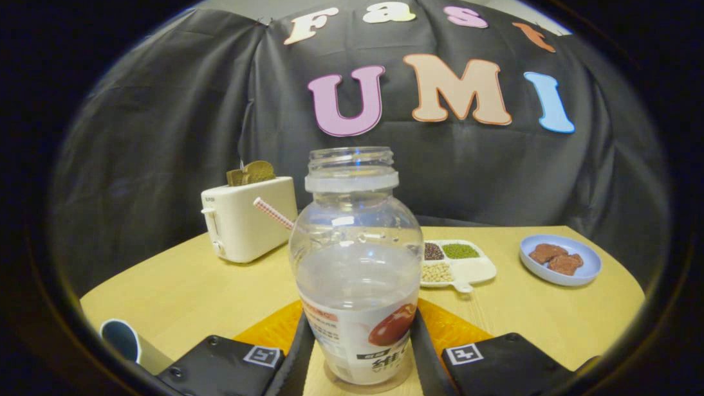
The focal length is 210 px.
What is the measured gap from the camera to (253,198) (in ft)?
1.242

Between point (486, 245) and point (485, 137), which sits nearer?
point (486, 245)

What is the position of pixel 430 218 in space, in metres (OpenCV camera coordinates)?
(0.252, 0.074, 0.645)

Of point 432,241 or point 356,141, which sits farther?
point 356,141

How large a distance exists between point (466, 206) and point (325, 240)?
0.621 metres

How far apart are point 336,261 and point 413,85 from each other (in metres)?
0.705

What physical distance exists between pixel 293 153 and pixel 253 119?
12.48 inches

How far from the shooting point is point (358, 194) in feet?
0.282

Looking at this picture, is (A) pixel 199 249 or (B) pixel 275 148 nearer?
(A) pixel 199 249

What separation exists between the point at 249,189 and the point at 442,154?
53.4 centimetres

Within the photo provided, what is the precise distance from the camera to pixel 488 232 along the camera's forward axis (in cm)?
41.2

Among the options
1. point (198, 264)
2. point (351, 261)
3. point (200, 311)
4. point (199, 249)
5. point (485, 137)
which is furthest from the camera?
point (485, 137)

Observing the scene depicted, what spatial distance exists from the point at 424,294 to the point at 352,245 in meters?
0.215

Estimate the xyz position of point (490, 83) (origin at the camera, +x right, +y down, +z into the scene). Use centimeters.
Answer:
(42.9, -44.6, 47.1)

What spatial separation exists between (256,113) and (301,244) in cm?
99.0

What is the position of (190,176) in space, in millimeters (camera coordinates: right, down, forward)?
(-643, -117, 651)

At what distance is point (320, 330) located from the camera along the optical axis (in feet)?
0.286

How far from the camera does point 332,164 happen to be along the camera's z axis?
0.088 m

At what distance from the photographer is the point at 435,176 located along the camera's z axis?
612 mm

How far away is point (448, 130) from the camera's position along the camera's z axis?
22.37 inches

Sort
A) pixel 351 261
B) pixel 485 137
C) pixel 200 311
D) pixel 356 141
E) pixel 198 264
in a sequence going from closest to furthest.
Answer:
pixel 351 261 → pixel 200 311 → pixel 198 264 → pixel 485 137 → pixel 356 141

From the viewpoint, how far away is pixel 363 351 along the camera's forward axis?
3.20 inches

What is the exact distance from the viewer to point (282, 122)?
81.2 cm
